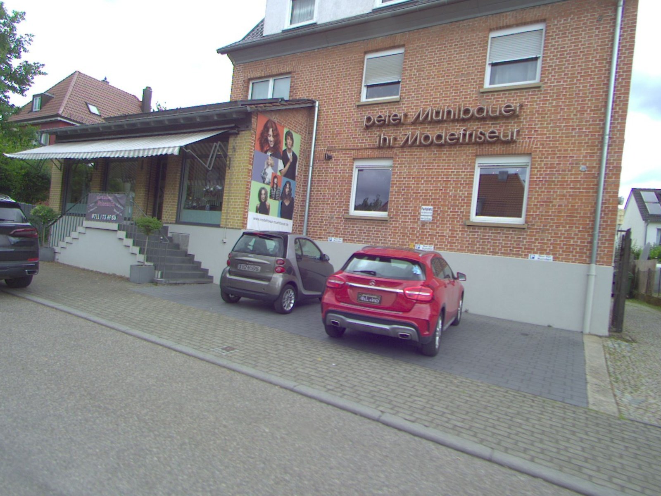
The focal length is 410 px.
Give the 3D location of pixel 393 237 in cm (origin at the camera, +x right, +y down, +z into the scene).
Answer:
(174, -26, 1132)

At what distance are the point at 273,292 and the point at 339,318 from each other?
2.25 m

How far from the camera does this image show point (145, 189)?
13.2m

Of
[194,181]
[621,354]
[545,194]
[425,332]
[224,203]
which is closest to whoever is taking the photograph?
[425,332]

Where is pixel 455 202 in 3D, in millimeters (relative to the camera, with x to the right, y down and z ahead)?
(3221, -1117, 10495)

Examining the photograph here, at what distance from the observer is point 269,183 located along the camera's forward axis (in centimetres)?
1161

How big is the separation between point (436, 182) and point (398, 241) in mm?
1819

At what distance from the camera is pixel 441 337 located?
6.07 metres

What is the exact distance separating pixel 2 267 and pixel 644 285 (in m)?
25.0

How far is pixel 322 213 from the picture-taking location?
495 inches

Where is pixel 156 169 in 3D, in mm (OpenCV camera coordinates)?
(-5629, -2449, 13382)

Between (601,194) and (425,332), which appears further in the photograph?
(601,194)

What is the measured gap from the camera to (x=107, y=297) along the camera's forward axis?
8.02 m

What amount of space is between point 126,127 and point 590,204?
43.5 ft

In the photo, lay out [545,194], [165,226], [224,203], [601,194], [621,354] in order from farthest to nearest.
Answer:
[165,226], [224,203], [545,194], [601,194], [621,354]

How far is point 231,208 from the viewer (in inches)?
439

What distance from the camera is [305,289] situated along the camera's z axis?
28.3 feet

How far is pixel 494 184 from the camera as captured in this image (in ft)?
47.1

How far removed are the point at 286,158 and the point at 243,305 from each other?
204 inches

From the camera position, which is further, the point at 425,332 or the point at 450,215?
the point at 450,215

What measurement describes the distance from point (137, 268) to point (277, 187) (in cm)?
426

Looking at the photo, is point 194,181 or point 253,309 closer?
point 253,309

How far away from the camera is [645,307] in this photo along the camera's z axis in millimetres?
16688
